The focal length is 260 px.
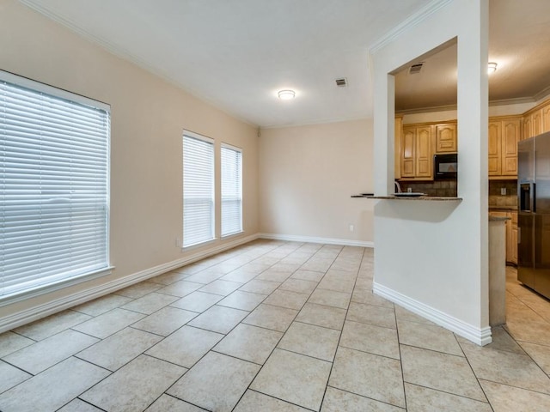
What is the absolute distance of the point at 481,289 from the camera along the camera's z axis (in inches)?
78.0

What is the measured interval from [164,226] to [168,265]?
1.95 ft

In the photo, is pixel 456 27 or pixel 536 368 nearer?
pixel 536 368

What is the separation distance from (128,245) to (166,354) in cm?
182

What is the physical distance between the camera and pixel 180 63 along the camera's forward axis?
333cm

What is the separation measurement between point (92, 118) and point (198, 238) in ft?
7.91

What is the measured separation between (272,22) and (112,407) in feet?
10.6

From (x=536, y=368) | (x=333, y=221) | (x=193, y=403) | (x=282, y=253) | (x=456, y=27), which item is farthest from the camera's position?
(x=333, y=221)

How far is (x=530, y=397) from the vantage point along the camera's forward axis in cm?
145

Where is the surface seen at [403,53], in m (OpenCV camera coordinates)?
(1.29, -1.53, 2.61)

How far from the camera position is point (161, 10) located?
2.38m

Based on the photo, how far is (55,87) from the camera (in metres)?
2.47

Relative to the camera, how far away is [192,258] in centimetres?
431

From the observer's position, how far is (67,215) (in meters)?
2.62

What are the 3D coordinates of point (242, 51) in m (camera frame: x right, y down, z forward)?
(-0.38, -1.83, 3.08)

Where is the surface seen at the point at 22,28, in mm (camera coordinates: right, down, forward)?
(-2181, -1534, 2246)

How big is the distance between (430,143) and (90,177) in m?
5.21

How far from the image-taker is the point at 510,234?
161 inches

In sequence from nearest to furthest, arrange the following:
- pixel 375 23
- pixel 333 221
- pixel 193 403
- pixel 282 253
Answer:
pixel 193 403 < pixel 375 23 < pixel 282 253 < pixel 333 221

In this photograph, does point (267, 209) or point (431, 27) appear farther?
point (267, 209)

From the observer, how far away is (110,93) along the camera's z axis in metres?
2.96

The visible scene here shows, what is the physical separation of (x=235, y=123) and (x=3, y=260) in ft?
14.1

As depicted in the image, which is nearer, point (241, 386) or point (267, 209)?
point (241, 386)
